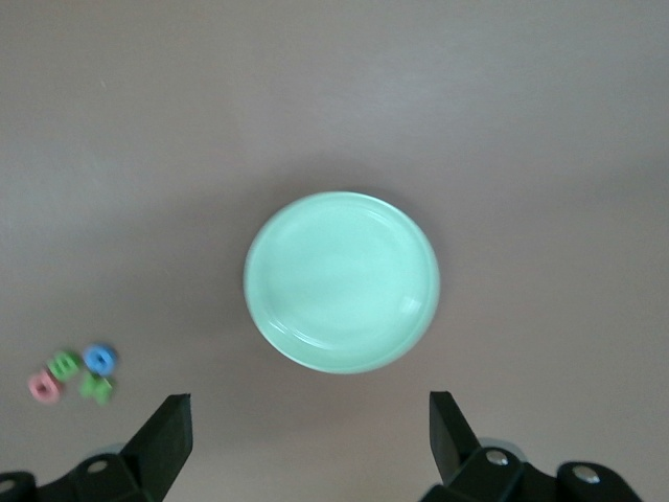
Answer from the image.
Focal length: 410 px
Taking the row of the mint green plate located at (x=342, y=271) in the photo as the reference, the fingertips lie below it.
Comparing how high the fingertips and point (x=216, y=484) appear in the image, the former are higher.
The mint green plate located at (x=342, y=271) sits 11.2 inches from the gripper's fingertips.
